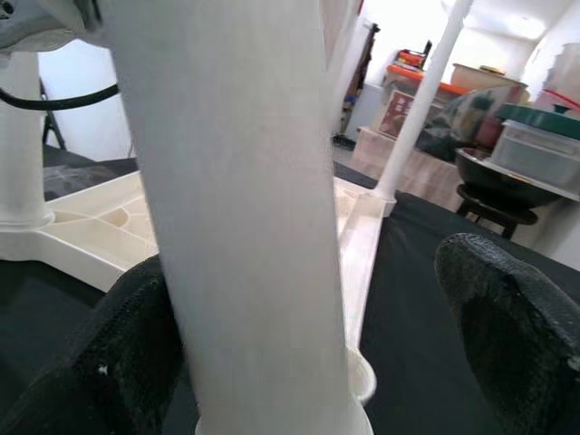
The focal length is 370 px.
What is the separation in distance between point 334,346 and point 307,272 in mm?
21

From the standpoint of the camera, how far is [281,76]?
63mm

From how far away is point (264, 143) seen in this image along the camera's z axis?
0.208ft

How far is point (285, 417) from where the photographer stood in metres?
0.077

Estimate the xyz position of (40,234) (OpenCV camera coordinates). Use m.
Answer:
(-0.235, 0.021, 0.345)

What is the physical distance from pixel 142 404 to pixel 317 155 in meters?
0.055

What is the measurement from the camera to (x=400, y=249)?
0.631 m

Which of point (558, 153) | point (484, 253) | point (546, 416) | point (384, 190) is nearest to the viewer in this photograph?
point (546, 416)

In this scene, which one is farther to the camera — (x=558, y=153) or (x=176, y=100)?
(x=558, y=153)

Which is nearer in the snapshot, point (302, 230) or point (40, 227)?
point (302, 230)

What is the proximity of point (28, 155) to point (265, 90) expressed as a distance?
36.0 centimetres

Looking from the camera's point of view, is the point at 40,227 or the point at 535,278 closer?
the point at 535,278

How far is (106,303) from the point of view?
0.223ft

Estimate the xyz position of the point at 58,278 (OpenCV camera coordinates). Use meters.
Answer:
(-0.222, 0.064, 0.351)

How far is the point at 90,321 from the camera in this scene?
64 millimetres

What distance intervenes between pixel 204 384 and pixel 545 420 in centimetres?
6.3

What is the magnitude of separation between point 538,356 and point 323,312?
38 millimetres

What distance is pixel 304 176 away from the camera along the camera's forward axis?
68 mm

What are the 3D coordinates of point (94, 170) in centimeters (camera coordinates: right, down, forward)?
(-30.7, -6.5, 57.7)

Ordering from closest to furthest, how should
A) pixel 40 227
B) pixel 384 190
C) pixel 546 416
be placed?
pixel 546 416, pixel 40 227, pixel 384 190

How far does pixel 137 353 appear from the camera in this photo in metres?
0.064

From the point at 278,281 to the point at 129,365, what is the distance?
1.14 inches

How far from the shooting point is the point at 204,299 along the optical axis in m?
0.068
